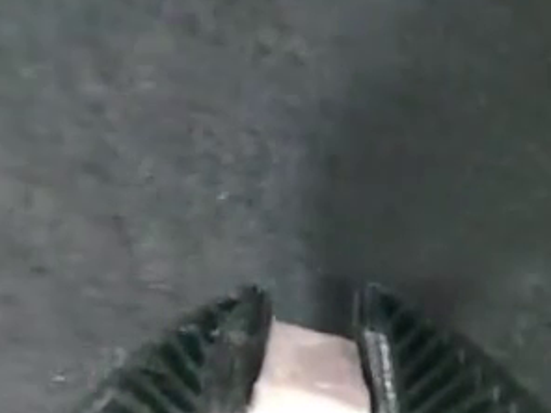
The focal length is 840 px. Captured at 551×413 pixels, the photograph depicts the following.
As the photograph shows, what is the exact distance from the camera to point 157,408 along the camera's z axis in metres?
0.103

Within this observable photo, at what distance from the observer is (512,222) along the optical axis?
0.392ft

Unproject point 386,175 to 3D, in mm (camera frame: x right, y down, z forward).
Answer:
(16, -4, 120)

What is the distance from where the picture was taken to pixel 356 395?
0.123 m

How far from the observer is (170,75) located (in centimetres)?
11.9

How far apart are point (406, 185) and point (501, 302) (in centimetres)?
2.5

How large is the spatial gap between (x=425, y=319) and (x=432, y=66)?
0.118 ft

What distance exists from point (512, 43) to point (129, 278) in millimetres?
69

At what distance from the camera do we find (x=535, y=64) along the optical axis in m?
0.108

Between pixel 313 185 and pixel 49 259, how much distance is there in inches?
1.77

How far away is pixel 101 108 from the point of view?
12.3 centimetres

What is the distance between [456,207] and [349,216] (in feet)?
0.053

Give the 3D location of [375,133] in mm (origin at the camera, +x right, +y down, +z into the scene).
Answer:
(14, -10, 117)

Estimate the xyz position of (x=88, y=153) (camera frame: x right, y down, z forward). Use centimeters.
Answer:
(-2.7, -0.8, 12.7)

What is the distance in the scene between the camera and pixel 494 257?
123 millimetres

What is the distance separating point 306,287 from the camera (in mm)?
131

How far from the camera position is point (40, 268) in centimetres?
13.9

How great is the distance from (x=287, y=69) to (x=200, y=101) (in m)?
0.014
